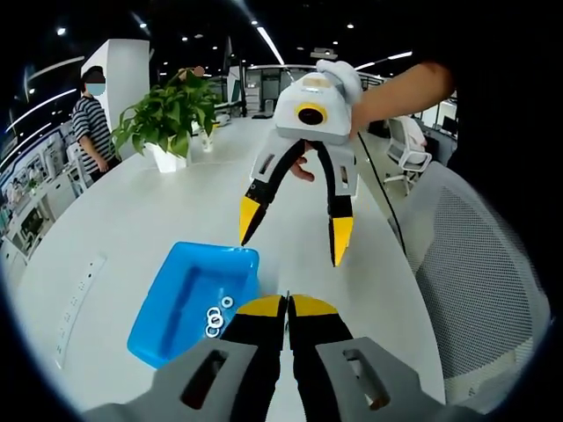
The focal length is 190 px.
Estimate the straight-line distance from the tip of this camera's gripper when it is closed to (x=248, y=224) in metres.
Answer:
0.093

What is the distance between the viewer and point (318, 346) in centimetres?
5.3

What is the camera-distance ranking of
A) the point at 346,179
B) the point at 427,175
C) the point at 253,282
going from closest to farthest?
1. the point at 346,179
2. the point at 253,282
3. the point at 427,175

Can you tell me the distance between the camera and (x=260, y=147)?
2.374 feet

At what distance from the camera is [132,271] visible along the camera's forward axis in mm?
228

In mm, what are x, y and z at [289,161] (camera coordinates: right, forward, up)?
(6, 201, 56)

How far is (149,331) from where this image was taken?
0.133 meters

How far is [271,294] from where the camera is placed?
0.223m

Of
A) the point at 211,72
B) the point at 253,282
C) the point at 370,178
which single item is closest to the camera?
the point at 253,282

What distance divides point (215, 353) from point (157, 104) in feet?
2.018

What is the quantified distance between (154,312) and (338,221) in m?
0.232

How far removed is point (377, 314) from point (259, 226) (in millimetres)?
243

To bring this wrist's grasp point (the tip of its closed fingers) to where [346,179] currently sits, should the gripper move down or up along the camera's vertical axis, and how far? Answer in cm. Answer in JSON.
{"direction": "up", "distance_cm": 9.1}

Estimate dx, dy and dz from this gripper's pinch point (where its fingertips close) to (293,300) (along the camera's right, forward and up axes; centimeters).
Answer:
(0.2, -1.3, 0.5)

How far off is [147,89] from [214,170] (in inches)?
131.08

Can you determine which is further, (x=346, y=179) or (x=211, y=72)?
(x=211, y=72)

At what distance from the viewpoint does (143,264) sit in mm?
245

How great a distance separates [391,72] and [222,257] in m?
6.666

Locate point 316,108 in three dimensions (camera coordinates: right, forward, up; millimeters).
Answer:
(26, 137, 86)

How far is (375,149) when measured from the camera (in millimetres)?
3298

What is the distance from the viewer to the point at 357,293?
222 millimetres

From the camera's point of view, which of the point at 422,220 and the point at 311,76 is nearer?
the point at 311,76

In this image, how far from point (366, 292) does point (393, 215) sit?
0.193 m

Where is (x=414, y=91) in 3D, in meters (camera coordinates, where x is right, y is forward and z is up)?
(0.213, 0.199, 0.196)

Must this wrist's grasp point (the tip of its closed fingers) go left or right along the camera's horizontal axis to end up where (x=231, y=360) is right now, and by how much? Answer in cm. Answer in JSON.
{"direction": "left", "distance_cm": 2.1}

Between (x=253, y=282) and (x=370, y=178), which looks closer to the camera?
(x=253, y=282)

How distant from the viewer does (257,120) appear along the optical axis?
53.45 inches
